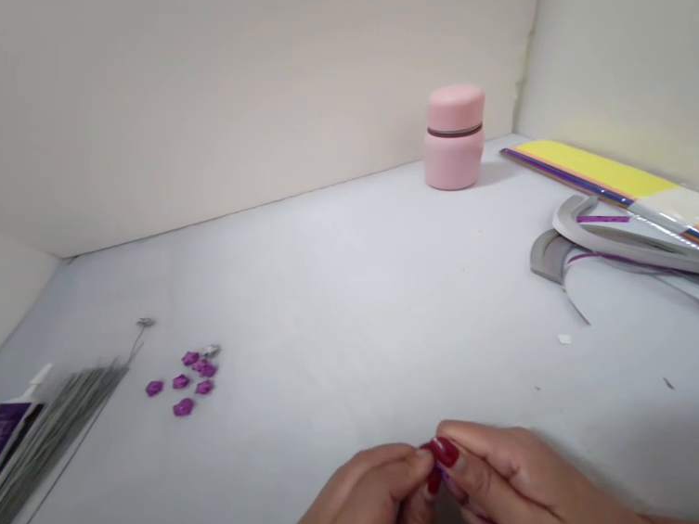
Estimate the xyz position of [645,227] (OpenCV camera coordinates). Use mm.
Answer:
(328, -52, 302)

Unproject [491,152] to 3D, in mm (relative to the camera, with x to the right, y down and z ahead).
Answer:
(245, -253, 465)

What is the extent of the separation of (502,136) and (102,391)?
0.747 meters

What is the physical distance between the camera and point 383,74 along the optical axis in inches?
19.92

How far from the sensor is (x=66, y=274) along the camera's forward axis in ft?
1.437

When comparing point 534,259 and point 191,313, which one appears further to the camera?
point 191,313

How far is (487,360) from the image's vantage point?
25.1 cm

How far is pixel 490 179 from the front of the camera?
0.412m

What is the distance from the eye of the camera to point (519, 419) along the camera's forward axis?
0.223 m

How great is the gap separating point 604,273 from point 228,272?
418 mm

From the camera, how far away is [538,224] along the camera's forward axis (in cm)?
34.3

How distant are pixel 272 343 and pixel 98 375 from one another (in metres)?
0.169

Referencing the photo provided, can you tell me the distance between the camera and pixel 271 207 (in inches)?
18.47

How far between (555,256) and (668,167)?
230 mm

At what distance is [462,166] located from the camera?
37.7 centimetres

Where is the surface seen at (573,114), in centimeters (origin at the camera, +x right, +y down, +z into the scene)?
(32.6, -28.6, 37.8)

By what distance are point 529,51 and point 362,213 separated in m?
0.422

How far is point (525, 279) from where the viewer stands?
0.292 m

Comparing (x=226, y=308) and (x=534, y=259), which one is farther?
(x=226, y=308)

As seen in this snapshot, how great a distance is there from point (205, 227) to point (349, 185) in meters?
0.245
